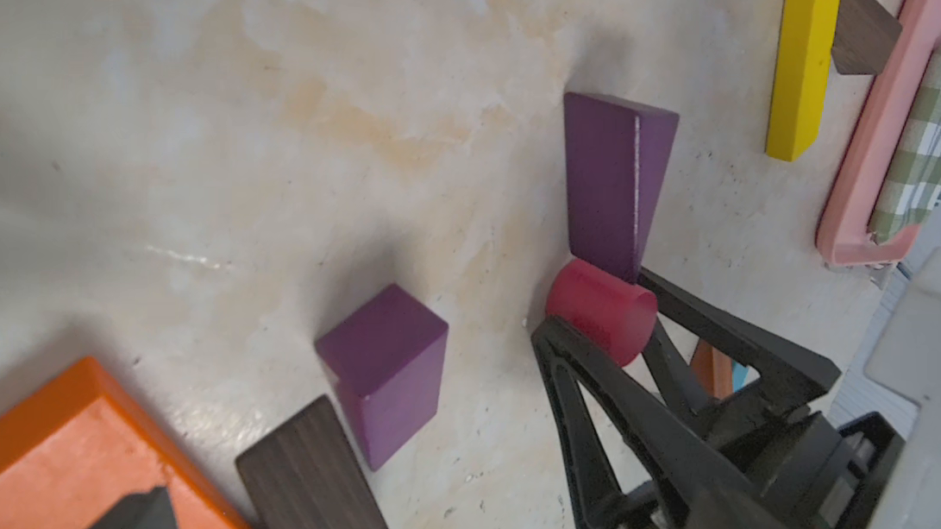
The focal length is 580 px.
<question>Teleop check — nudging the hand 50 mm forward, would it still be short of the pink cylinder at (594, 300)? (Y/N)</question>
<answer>Y</answer>
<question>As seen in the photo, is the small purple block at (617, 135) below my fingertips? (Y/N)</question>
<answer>N.</answer>
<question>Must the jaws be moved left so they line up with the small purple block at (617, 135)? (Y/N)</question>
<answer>N</answer>
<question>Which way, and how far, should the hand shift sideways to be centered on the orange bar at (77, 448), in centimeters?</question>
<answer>The left/right displacement of the orange bar at (77, 448) relative to the tool tip is 6.7 cm to the left.</answer>
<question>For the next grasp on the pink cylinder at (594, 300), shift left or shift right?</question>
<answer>In this image, the pink cylinder at (594, 300) sits on the gripper's right.</answer>
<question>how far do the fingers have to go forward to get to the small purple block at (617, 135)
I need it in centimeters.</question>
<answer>For the fingertips to be even with the small purple block at (617, 135), the arm must advance 11.0 cm.</answer>
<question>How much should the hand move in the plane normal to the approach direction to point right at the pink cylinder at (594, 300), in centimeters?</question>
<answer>To center the pink cylinder at (594, 300) on the tool axis, the gripper moves 6.6 cm to the right and 4.5 cm down.</answer>
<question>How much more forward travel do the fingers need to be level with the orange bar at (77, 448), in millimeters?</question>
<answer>In the pointing direction, the distance still to close between the jaws and the orange bar at (77, 448) is 18 mm.</answer>
